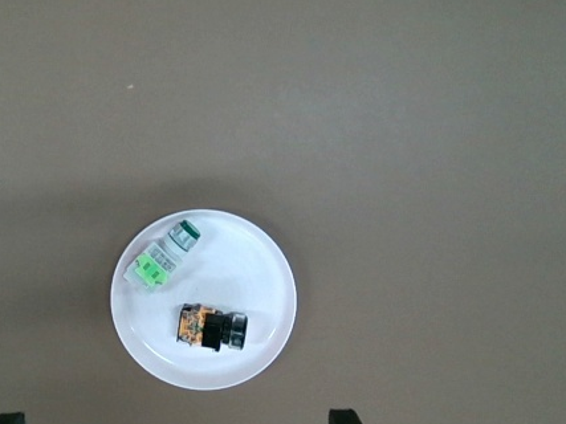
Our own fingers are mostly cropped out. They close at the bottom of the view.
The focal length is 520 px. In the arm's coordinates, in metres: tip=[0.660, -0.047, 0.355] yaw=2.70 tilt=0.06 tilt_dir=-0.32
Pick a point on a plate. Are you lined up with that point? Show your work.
Plate: pixel (236, 270)
Going straight down, the gripper lands at: (218, 249)
Offset right in the image ≈ 0.018 m
Offset up in the image ≈ -0.021 m
Image right, in the arm's axes = (cos(yaw), sin(yaw)) = (cos(2.70), sin(2.70)) = (-0.904, 0.427)
Image up, in the arm's axes = (-sin(yaw), cos(yaw)) = (-0.427, -0.904)
Move = offset right × image right + offset up × image up = 0.018 × (-0.904, 0.427) + (-0.021) × (-0.427, -0.904) = (-0.007, 0.027) m
Target = tip + move = (0.660, -0.047) + (-0.007, 0.027) = (0.653, -0.020) m
Distance to move = √((-0.007)² + 0.027²) = 0.028 m
Lined up (within 0.02 m)? 0.028 ≥ 0.02, so no
